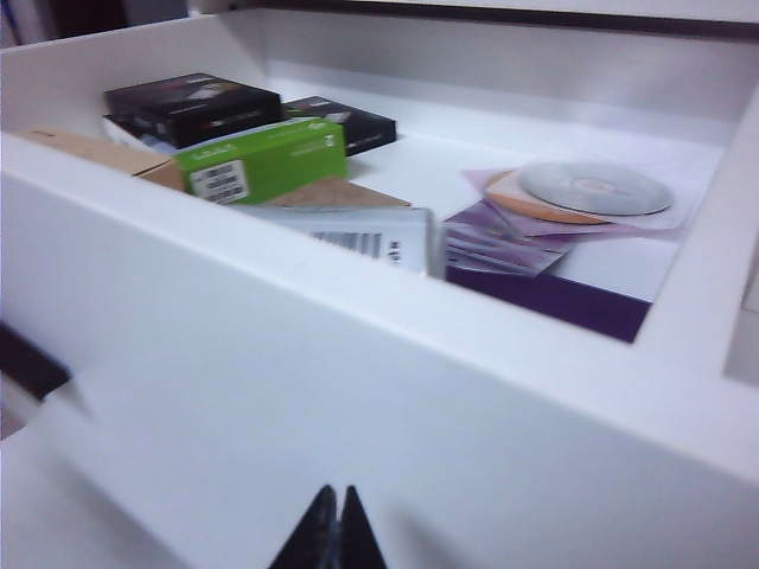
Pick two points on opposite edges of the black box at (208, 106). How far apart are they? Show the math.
Real size ≈ 14.6 cm
Edge pixels: (119, 124), (276, 93)
Size in the image = √((276 - 119)² + (124 - 93)²) = 160 px
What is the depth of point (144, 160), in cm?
34.5
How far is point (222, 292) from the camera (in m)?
0.12
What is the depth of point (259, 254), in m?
0.12
